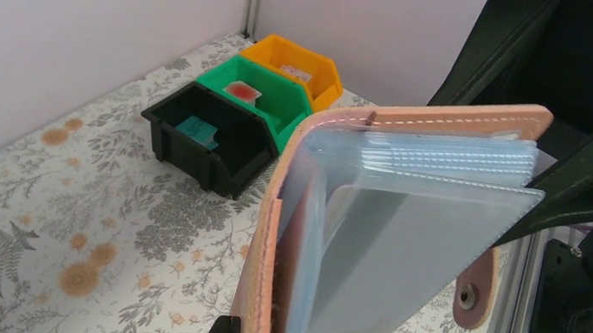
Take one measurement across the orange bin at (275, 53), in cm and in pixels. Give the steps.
Actual size ≈ 18.7 cm
Edge pixels: (262, 39), (338, 97)
Apparent size = √((338 − 262)² + (97 − 39)²) = 96 px
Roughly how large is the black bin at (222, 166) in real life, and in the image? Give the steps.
Actual size ≈ 18.5 cm
Edge pixels: (156, 104), (260, 171)
Apparent size = √((260 − 156)² + (171 − 104)²) = 124 px
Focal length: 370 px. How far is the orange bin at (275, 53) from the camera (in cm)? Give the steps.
Depth = focal length × actual size / apparent size = 370 × 18.7 / 96 = 72.1 cm
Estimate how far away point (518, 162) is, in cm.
8.8
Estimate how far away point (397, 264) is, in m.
0.11
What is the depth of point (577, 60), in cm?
13.7
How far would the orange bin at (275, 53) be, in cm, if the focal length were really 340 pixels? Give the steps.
Depth = focal length × actual size / apparent size = 340 × 18.7 / 96 = 66.2 cm
